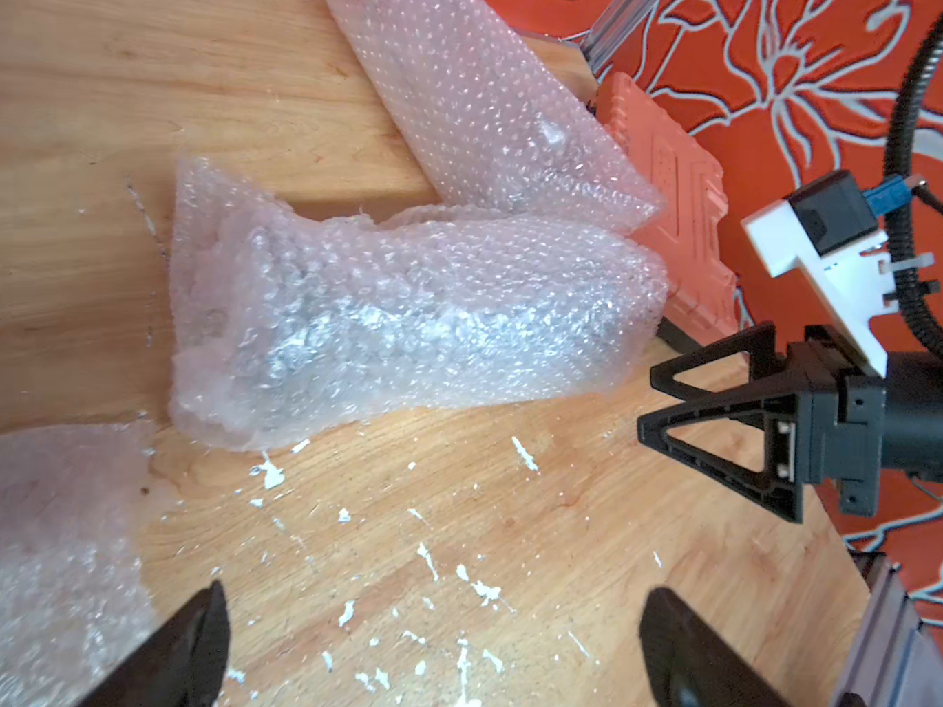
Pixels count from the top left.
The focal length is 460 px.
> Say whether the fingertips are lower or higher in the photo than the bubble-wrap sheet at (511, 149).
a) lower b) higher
a)
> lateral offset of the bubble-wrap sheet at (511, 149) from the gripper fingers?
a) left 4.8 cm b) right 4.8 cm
b)
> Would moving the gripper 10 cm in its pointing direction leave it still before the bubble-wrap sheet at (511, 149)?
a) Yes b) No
a)
